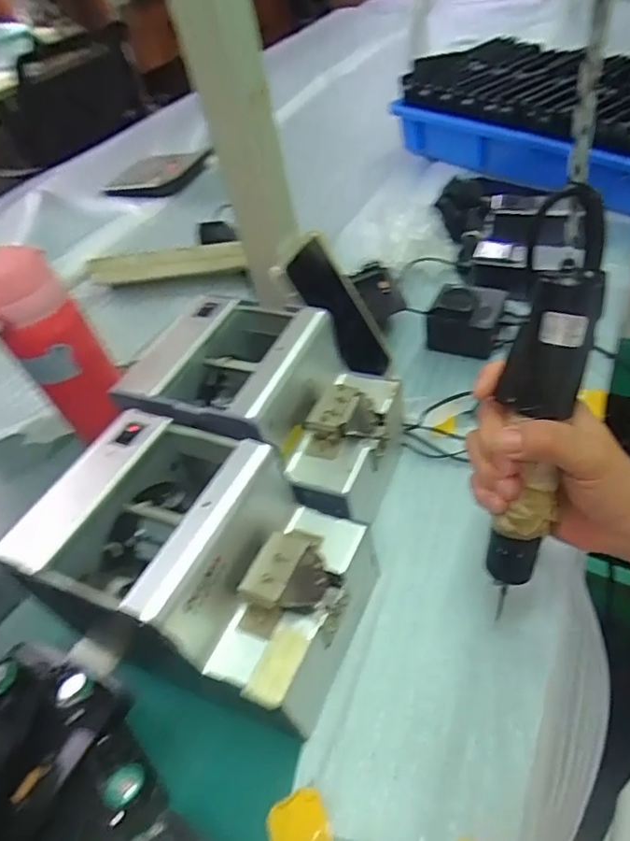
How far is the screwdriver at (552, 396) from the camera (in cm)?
32.2
